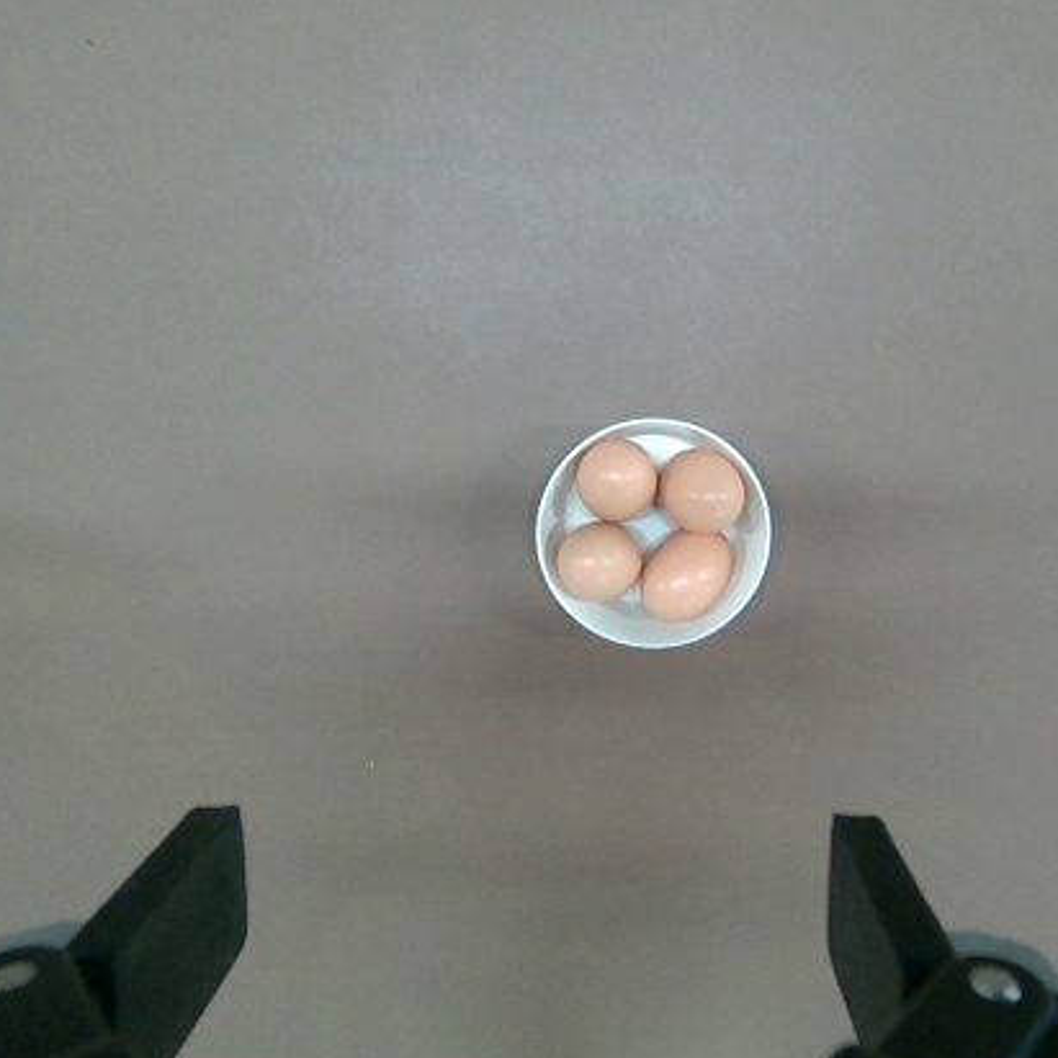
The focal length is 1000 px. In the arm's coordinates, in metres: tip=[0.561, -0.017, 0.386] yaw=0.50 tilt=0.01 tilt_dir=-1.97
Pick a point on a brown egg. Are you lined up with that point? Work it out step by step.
Brown egg: pixel (688, 572)
Spot straight below the gripper: (587, 510)
Gap right in the image ≈ 0.051 m
Gap up in the image ≈ -0.031 m
Image right, in the arm's axes = (cos(yaw), sin(yaw)) = (cos(0.50), sin(0.50)) = (0.878, 0.479)
Image up, in the arm's axes = (-sin(yaw), cos(yaw)) = (-0.479, 0.878)
Move = gap right × image right + gap up × image up = 0.051 × (0.878, 0.479) + (-0.031) × (-0.479, 0.878) = (0.060, -0.003) m
Goal = tip + move = (0.561, -0.017) + (0.060, -0.003) = (0.621, -0.020) m
Distance to move = √(0.060² + (-0.003)²) = 0.060 m
Lined up (within 0.02 m)? 0.060 ≥ 0.02, so no
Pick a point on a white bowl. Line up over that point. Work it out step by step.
White bowl: pixel (619, 621)
Spot straight below the gripper: (587, 510)
Gap right in the image ≈ 0.017 m
Gap up in the image ≈ -0.059 m
Image right, in the arm's axes = (cos(yaw), sin(yaw)) = (cos(0.50), sin(0.50)) = (0.878, 0.479)
Image up, in the arm's axes = (-sin(yaw), cos(yaw)) = (-0.479, 0.878)
Move = gap right × image right + gap up × image up = 0.017 × (0.878, 0.479) + (-0.059) × (-0.479, 0.878) = (0.043, -0.044) m
Goal = tip + move = (0.561, -0.017) + (0.043, -0.044) = (0.604, -0.061) m
Distance to move = √(0.043² + (-0.044)²) = 0.062 m
Lined up before the move (within 0.02 m)? 0.062 ≥ 0.02, so no
